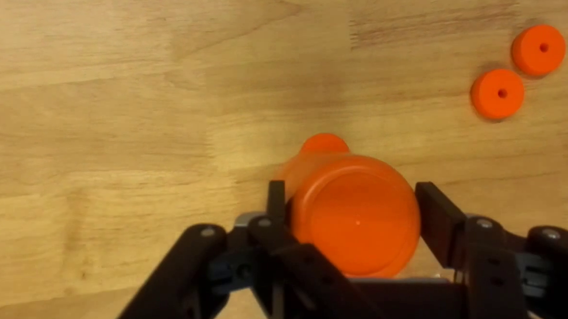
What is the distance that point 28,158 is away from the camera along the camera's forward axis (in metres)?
0.251

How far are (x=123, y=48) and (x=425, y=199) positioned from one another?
0.224 metres

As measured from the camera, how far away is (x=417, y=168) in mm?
270

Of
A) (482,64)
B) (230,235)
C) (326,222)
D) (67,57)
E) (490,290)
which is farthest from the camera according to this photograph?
(482,64)

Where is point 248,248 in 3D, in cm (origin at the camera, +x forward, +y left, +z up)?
(11.5, 1.1, -2.9)

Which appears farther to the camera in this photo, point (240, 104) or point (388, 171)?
point (240, 104)

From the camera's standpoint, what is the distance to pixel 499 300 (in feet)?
0.258

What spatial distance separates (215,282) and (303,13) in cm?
21.2

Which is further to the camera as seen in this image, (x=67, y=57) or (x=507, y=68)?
(x=507, y=68)

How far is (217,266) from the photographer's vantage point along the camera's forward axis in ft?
0.360

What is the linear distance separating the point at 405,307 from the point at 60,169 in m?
0.252

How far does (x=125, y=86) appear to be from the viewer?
25.4 centimetres

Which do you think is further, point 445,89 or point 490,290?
point 445,89

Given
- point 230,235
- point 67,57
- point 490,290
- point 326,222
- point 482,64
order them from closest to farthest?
1. point 490,290
2. point 230,235
3. point 326,222
4. point 67,57
5. point 482,64

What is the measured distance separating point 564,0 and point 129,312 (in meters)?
0.356

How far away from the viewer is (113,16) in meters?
0.252

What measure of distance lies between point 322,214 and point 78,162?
19.4 centimetres

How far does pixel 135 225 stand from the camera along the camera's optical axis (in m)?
0.256

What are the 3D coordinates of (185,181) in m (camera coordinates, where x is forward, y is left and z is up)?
(0.258, 0.072, -0.016)

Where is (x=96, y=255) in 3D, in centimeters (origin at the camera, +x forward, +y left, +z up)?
(25.5, 13.4, -6.9)

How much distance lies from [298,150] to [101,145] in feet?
0.464

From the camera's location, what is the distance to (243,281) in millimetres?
118

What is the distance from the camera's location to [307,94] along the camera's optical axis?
26.3cm
